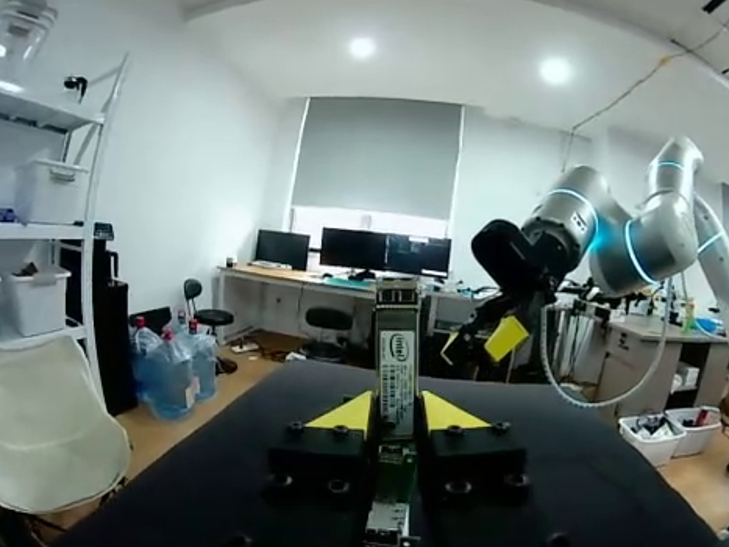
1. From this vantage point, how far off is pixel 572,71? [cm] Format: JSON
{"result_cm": 177.1}
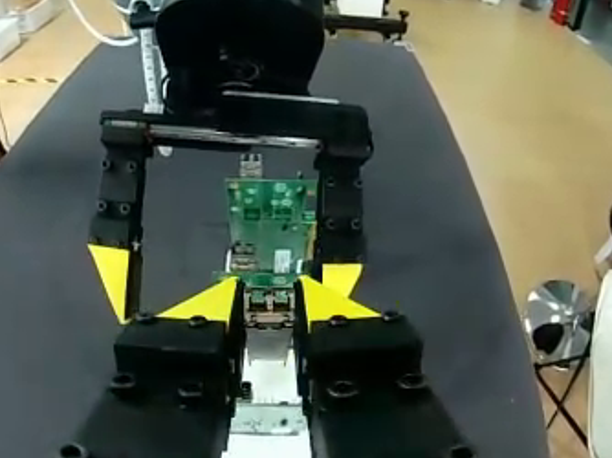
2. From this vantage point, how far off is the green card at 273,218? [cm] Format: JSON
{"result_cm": 29.2}
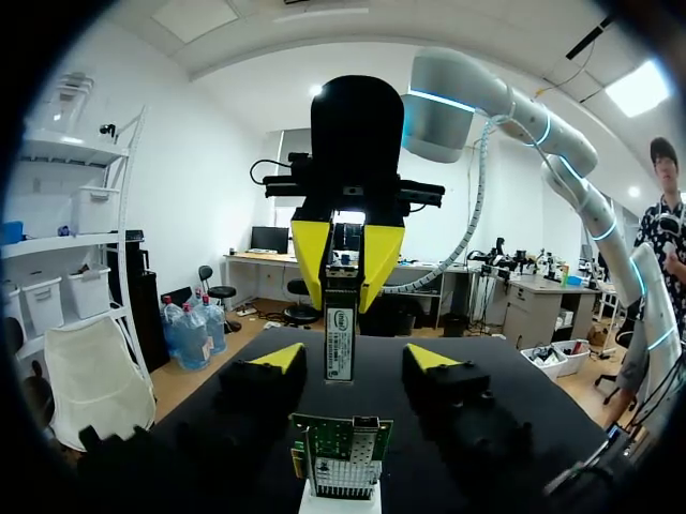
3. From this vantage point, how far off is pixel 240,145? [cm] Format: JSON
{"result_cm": 247.0}
